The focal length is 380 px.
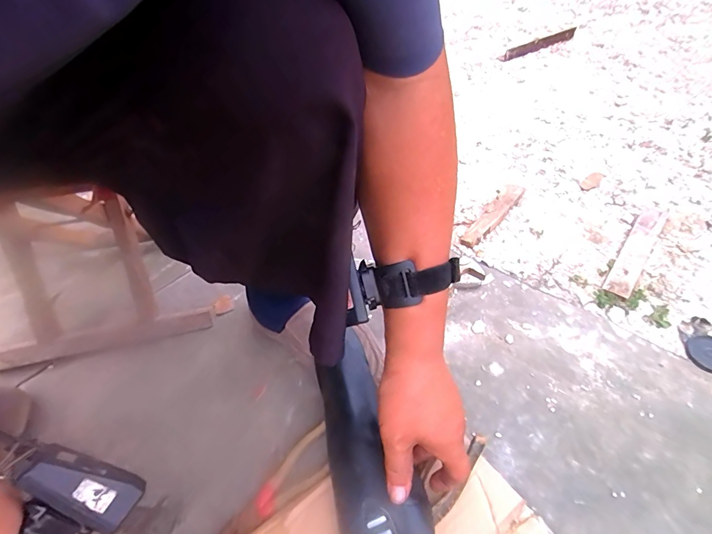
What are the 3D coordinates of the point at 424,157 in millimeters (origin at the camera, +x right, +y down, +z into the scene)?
(51, -81, 275)

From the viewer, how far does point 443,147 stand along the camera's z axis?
0.275 m

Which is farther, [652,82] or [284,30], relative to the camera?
[652,82]

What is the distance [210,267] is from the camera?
327mm

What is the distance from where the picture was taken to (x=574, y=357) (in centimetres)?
49.4

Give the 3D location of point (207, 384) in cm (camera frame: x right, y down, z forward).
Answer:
(-21.1, 16.9, 56.1)

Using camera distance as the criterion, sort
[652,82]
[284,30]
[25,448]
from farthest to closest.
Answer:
[652,82]
[25,448]
[284,30]

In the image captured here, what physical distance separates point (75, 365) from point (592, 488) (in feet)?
2.246

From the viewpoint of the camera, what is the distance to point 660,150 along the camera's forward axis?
2.605 ft

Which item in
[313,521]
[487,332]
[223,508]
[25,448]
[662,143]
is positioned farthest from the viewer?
[662,143]

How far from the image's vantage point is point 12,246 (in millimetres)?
537

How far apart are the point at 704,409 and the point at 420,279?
0.419m

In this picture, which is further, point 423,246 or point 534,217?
point 534,217

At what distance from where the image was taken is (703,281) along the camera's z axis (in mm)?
556

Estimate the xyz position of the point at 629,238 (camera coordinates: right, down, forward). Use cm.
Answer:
(48.0, -5.1, 63.0)

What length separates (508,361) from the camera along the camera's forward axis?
500 millimetres

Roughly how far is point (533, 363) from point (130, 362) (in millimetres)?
579

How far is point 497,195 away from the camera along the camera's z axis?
75.5cm

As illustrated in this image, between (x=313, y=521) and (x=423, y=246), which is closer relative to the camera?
(x=423, y=246)

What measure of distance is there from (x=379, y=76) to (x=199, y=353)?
1.626ft

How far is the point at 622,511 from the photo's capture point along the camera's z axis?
36.9 cm

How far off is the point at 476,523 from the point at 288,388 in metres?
0.278

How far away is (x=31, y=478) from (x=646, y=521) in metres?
0.521
